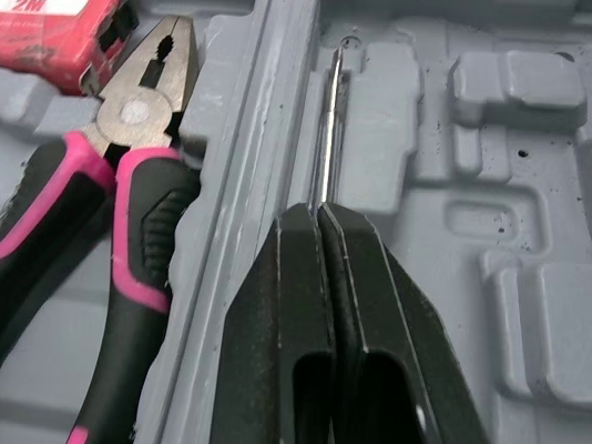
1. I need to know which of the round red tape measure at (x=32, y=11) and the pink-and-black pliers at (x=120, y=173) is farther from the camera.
That's the round red tape measure.
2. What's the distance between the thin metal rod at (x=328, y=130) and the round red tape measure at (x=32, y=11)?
100 millimetres or so.
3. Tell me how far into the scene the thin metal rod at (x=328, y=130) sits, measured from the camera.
The thin metal rod at (x=328, y=130) sits about 117 millimetres away.
